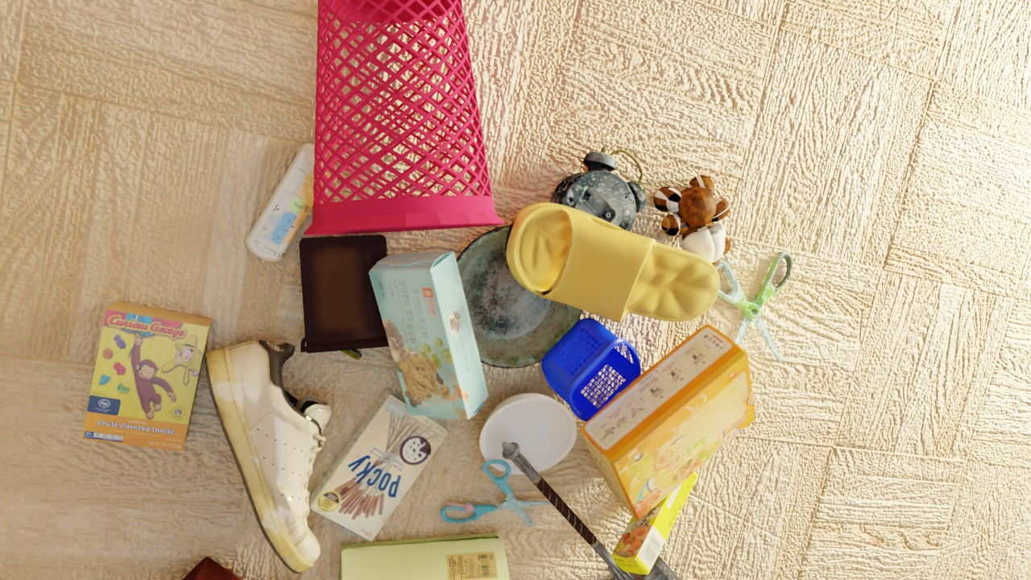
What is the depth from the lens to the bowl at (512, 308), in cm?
80.9
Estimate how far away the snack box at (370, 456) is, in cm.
80.7
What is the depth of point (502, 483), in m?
0.844
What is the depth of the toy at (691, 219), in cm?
85.6
